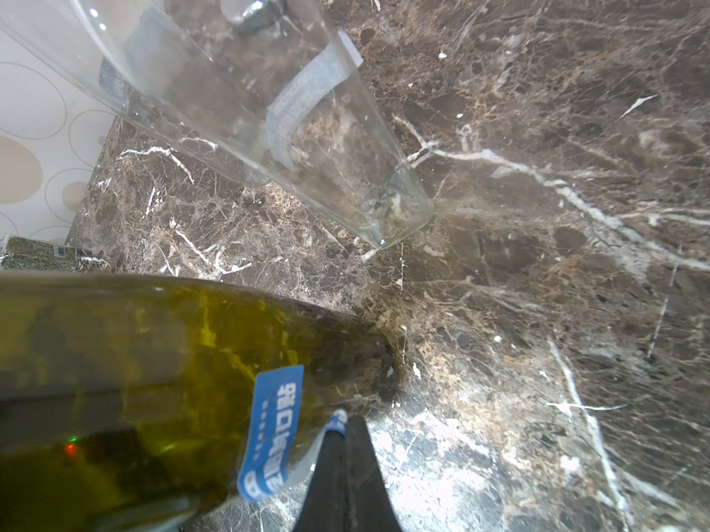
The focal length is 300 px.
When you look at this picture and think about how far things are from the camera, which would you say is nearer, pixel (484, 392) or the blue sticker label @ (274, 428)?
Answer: blue sticker label @ (274, 428)
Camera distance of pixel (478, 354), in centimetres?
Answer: 19.6
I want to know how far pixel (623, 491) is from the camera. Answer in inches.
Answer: 6.1
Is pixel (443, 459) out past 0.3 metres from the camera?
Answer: No
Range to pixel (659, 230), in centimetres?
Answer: 16.8
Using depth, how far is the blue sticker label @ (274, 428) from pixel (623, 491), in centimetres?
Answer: 18.1
